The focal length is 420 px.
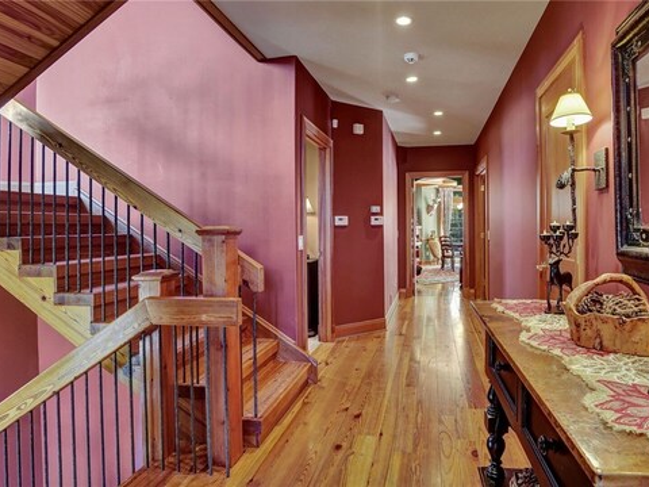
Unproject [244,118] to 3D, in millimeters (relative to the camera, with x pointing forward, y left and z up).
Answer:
(3607, 669, 1058)

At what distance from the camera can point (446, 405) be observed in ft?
9.03

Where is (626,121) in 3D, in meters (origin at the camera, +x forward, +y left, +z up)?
(1.46, -1.13, 0.46)

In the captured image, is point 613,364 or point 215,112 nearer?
point 613,364

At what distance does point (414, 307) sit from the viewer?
6.31 meters

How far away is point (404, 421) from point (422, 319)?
301cm

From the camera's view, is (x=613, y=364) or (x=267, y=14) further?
(x=267, y=14)

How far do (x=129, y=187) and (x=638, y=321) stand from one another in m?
2.55

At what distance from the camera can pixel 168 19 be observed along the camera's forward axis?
3798 mm

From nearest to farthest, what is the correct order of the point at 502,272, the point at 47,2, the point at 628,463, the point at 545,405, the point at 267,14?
the point at 628,463 < the point at 545,405 < the point at 47,2 < the point at 267,14 < the point at 502,272

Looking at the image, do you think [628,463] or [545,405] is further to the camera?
[545,405]

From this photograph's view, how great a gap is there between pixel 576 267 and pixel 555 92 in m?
1.13

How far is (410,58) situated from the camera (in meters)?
3.50

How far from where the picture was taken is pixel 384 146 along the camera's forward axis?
17.7ft

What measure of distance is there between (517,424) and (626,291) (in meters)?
0.87

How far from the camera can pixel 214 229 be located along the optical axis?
2.18 meters

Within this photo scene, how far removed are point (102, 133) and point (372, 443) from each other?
3631 mm

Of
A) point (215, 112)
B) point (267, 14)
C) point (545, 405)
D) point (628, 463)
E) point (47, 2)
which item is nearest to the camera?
point (628, 463)

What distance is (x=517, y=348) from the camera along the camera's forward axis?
3.66 feet

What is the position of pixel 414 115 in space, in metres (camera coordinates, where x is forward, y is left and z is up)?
(5.30, -1.17, 1.65)

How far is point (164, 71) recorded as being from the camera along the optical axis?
12.6ft

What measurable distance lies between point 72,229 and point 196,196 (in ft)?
3.34

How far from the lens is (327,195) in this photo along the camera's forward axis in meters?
4.60
